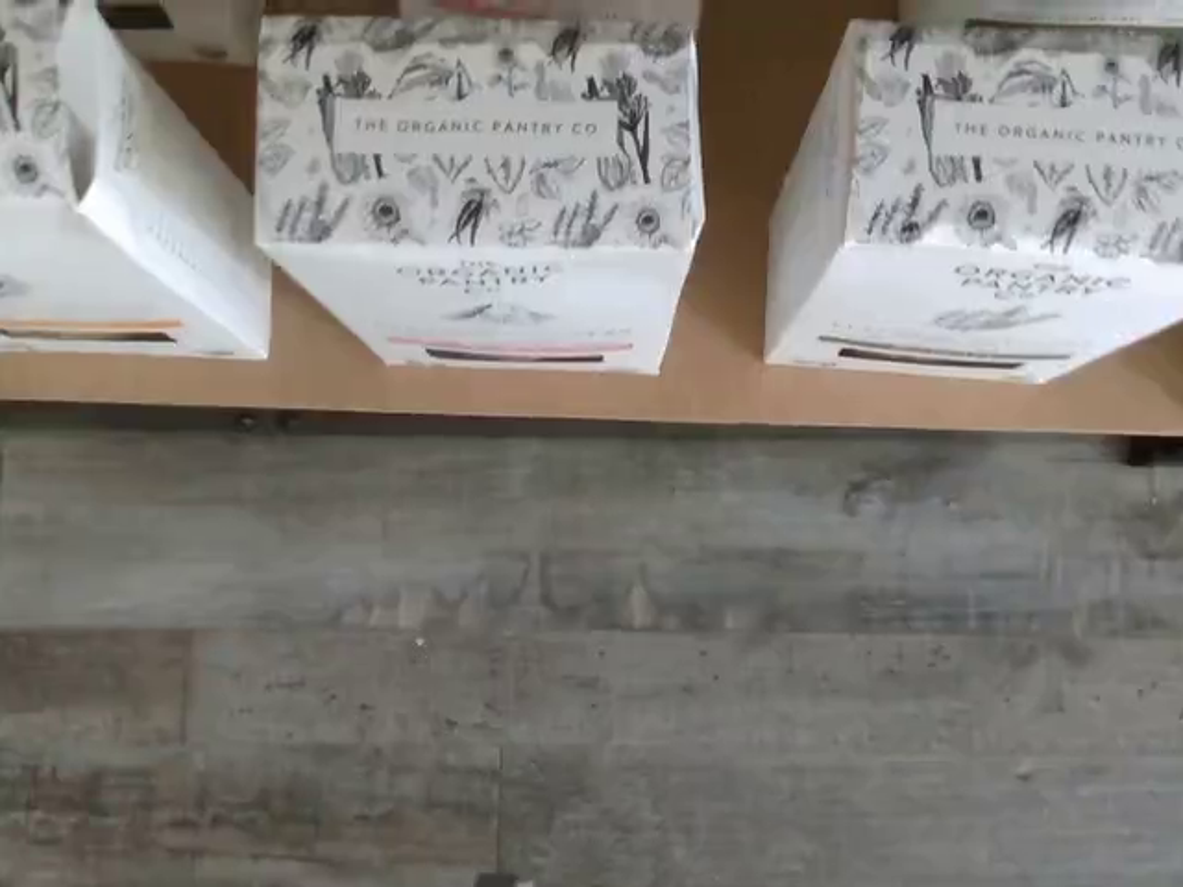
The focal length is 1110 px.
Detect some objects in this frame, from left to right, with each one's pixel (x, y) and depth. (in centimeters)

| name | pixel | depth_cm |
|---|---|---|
| white patterned cardboard box | [124, 231] | 33.3 |
| white patterned cardboard box | [453, 191] | 30.1 |
| white patterned cardboard box | [973, 202] | 30.0 |

